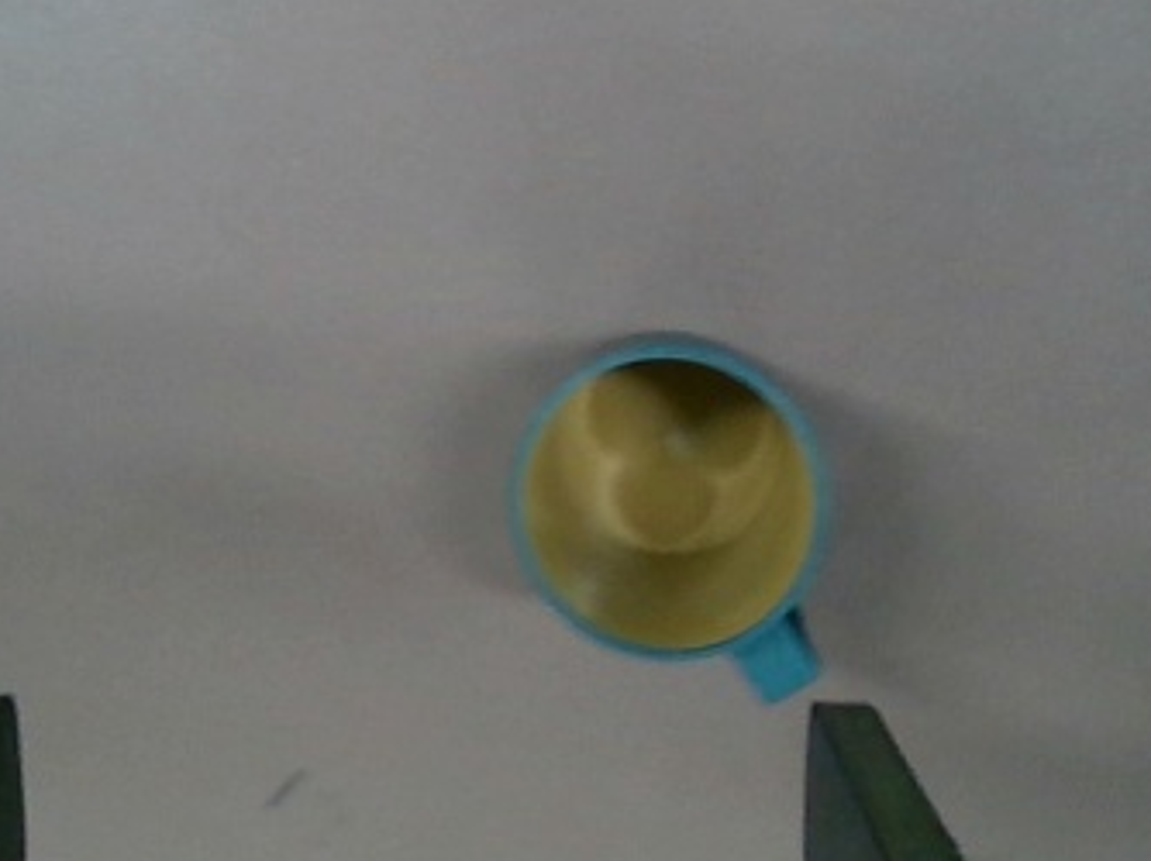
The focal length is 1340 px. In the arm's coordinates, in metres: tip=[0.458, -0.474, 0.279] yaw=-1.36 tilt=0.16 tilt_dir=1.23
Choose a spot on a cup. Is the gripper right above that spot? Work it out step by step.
Cup: pixel (666, 483)
Going straight down, the gripper lands at: (587, 456)
Offset right in the image ≈ 0.026 m
Offset up in the image ≈ -0.010 m
Image right, in the arm's axes = (cos(yaw), sin(yaw)) = (cos(-1.36), sin(-1.36)) = (0.209, -0.978)
Image up, in the arm's axes = (-sin(yaw), cos(yaw)) = (0.978, 0.209)
Move = offset right · image right + offset up · image up = 0.026 · (0.209, -0.978) + (-0.010) · (0.978, 0.209) = (-0.004, -0.028) m
New position = tip + move = (0.458, -0.474) + (-0.004, -0.028) = (0.454, -0.502) m
Distance to move = √((-0.004)² + (-0.028)²) = 0.028 m
Lined up (within 0.02 m)? 0.028 ≥ 0.02, so no
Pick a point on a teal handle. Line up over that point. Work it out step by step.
Teal handle: pixel (780, 662)
Going straight down, the gripper lands at: (587, 456)
Offset right in the image ≈ 0.059 m
Offset up in the image ≈ -0.058 m
Image right, in the arm's axes = (cos(yaw), sin(yaw)) = (cos(-1.36), sin(-1.36)) = (0.209, -0.978)
Image up, in the arm's axes = (-sin(yaw), cos(yaw)) = (0.978, 0.209)
Move = offset right · image right + offset up · image up = 0.059 · (0.209, -0.978) + (-0.058) · (0.978, 0.209) = (-0.044, -0.070) m
New position = tip + move = (0.458, -0.474) + (-0.044, -0.070) = (0.414, -0.544) m
Distance to move = √((-0.044)² + (-0.070)²) = 0.083 m
Lined up before moving (within 0.02 m)? 0.083 ≥ 0.02, so no
